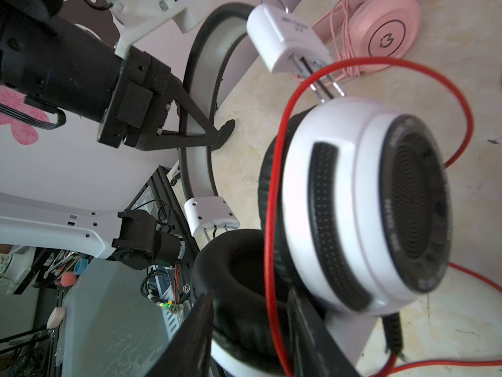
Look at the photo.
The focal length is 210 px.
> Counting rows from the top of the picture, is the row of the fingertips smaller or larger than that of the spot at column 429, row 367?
smaller
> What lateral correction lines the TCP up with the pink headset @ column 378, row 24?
right 19.3 centimetres
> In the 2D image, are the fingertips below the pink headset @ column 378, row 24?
yes
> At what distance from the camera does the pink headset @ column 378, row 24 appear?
about 30.7 centimetres
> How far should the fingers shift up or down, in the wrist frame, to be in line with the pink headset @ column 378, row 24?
up 13.7 centimetres
